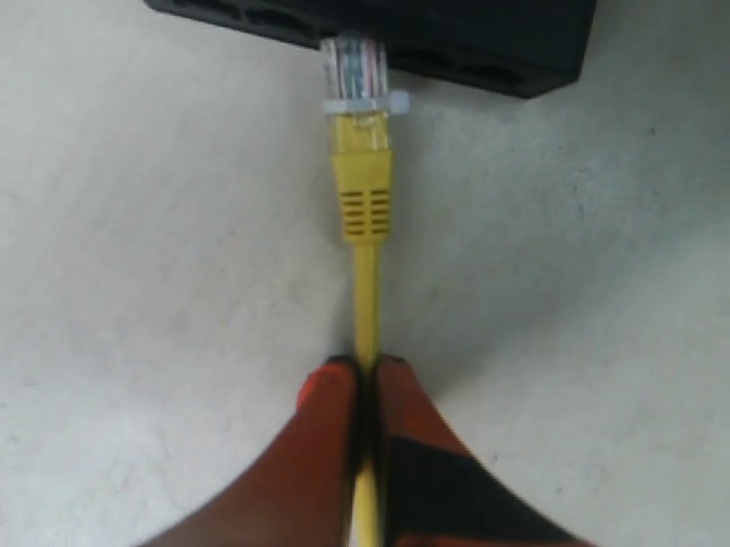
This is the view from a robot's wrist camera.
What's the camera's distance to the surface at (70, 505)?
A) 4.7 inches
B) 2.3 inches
A) 4.7 inches
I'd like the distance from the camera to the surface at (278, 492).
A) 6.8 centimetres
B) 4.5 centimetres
A) 6.8 centimetres
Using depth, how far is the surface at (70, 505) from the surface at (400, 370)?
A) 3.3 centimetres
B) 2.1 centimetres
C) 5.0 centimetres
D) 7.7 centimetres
D) 7.7 centimetres
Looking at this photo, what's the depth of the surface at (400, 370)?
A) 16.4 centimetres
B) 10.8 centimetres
B) 10.8 centimetres
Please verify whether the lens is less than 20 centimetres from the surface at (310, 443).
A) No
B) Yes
B) Yes
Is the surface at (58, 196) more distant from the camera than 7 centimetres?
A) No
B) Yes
B) Yes
